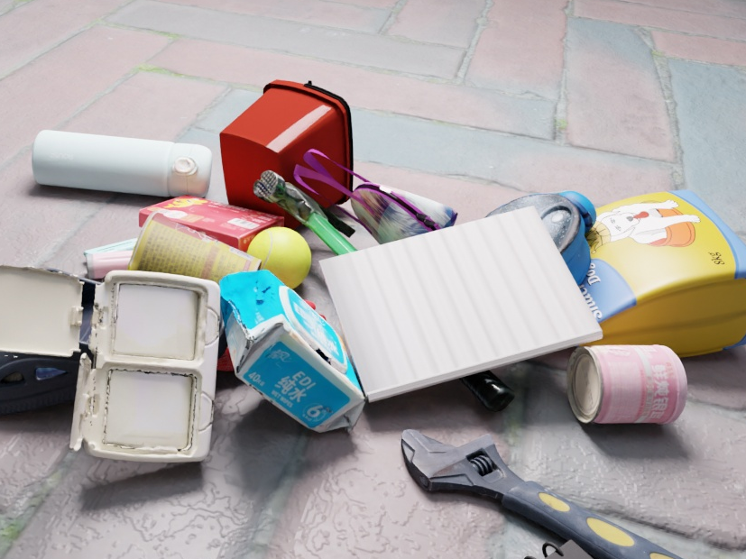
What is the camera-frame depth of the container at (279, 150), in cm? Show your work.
Edges: (289, 81), (289, 226)
Physical size across the view ≈ 17.0 cm
Apparent size = 226 - 81 = 145 px
Focal length ≈ 830 px
Depth = focal length · physical size / apparent size = 830 · 17.0 / 145 = 97.3 cm
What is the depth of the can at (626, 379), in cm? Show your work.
Edges: (566, 384), (687, 384)
Physical size across the view ≈ 10.2 cm
Apparent size = 687 - 566 = 121 px
Depth = focal length · physical size / apparent size = 830 · 10.2 / 121 = 70.0 cm
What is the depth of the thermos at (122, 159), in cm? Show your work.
Edges: (31, 156), (210, 174)
Physical size across the view ≈ 21.3 cm
Apparent size = √((210 - 31)² + (174 - 156)²) = 180 px
Depth = focal length · physical size / apparent size = 830 · 21.3 / 180 = 98.2 cm
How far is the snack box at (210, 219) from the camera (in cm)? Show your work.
Edges: (138, 219), (283, 225)
Physical size across the view ≈ 15.7 cm
Apparent size = √((283 - 138)² + (225 - 219)²) = 145 px
Depth = focal length · physical size / apparent size = 830 · 15.7 / 145 = 89.9 cm
